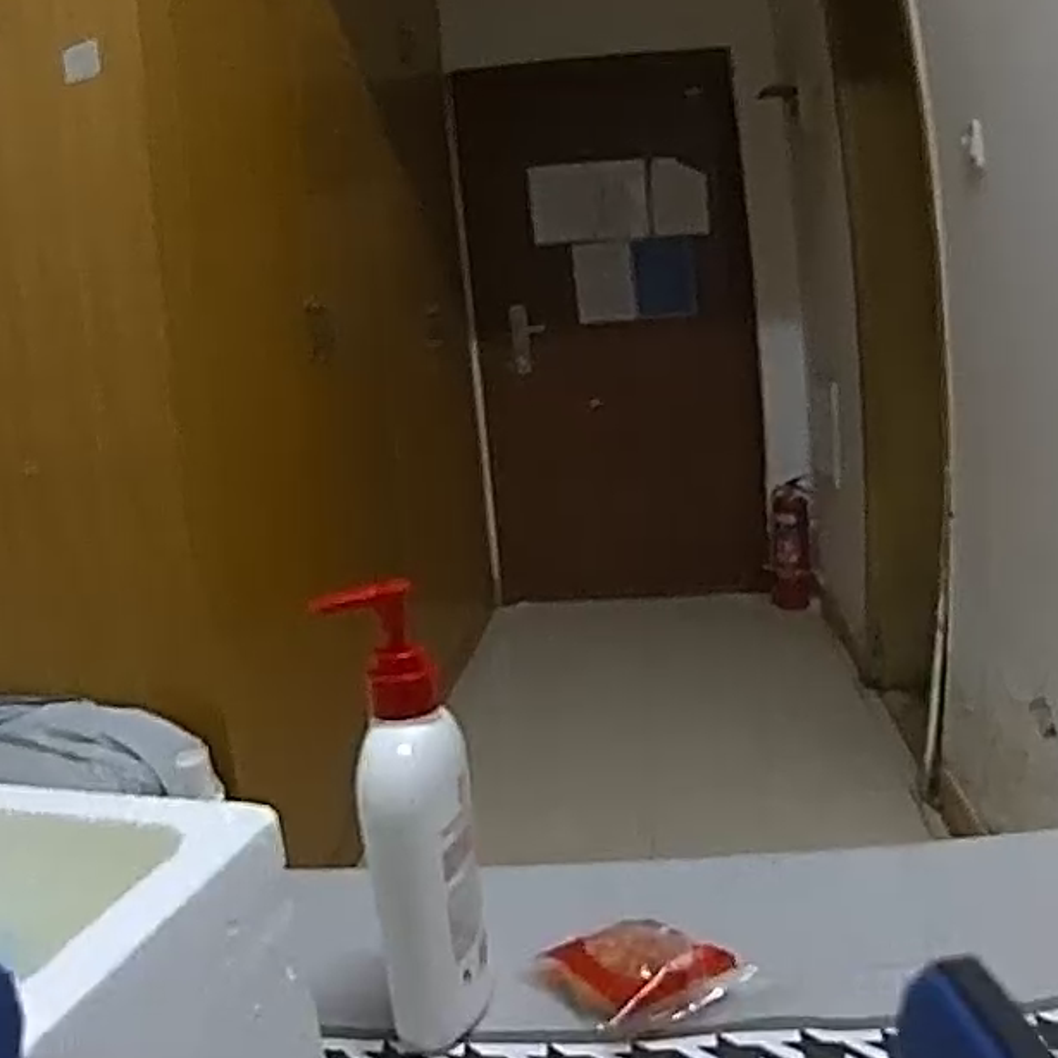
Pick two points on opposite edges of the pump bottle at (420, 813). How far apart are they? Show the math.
Physical size ≈ 4.8 cm
Edges: (358, 825), (472, 804)
Size in the image = sqrt((472 - 358)^2 + (825 - 804)^2) = 116 px
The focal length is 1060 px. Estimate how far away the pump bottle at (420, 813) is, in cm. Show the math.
Depth = focal length * physical size / size in the image = 1060 * 4.8 / 116 = 43.9 cm
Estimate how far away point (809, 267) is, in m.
3.258
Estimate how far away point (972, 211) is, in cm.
158.4
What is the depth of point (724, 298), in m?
3.630
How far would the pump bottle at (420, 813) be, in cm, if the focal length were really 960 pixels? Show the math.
Depth = focal length * physical size / size in the image = 960 * 4.8 / 116 = 39.7 cm
